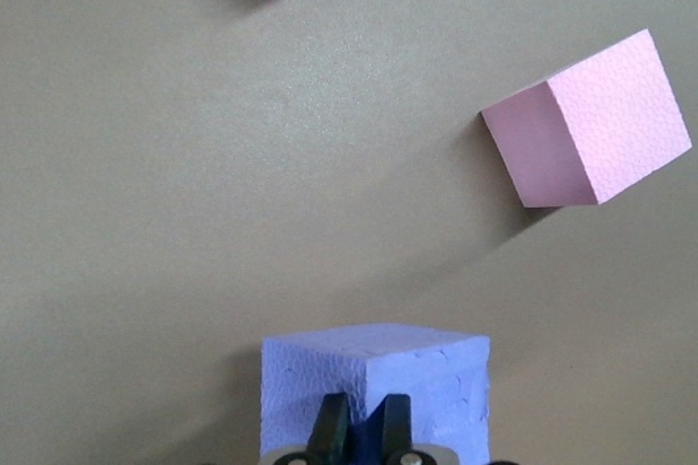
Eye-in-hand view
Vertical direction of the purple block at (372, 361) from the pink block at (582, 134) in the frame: down
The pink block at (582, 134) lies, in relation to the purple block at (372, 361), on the right side of it in the image.
